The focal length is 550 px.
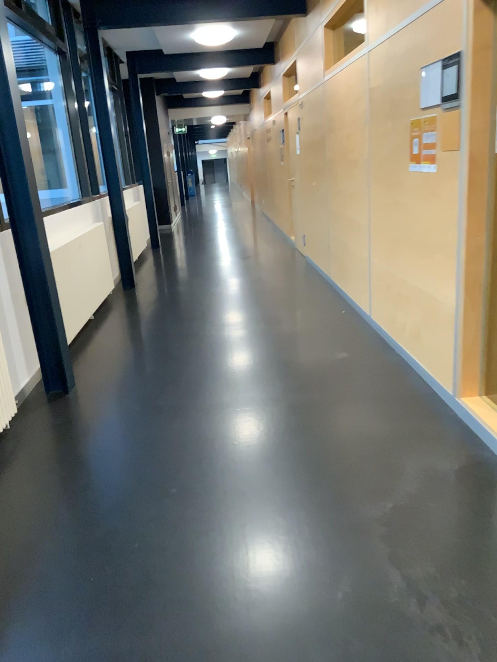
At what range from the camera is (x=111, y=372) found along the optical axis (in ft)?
12.9

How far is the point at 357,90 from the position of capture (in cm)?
429

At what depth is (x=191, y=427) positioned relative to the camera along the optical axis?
3.04m

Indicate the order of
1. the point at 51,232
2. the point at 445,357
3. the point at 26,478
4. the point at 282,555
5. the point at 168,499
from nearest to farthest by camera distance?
1. the point at 282,555
2. the point at 168,499
3. the point at 26,478
4. the point at 445,357
5. the point at 51,232

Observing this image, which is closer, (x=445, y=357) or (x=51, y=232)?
(x=445, y=357)

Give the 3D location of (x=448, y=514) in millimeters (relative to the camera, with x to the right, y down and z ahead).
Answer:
(785, 749, 2150)

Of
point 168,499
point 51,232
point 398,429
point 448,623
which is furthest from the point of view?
point 51,232

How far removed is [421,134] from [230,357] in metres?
1.95

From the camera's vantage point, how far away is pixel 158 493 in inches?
96.0

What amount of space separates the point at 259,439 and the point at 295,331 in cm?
175

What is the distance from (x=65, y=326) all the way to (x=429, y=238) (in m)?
2.86

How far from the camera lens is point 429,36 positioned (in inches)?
113

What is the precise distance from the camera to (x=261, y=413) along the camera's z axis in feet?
10.3

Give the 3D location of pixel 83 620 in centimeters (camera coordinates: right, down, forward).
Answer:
(-53, 96, 178)

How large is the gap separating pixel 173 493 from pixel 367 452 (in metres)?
0.94

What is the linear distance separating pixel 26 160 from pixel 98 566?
2.46m

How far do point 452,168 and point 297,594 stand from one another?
207cm

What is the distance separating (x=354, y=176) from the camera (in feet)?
15.0

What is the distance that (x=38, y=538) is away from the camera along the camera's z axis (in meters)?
2.20

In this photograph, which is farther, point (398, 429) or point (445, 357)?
point (445, 357)

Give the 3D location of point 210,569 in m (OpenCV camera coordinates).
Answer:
(-0.13, 0.88, 1.96)

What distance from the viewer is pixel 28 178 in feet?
11.1
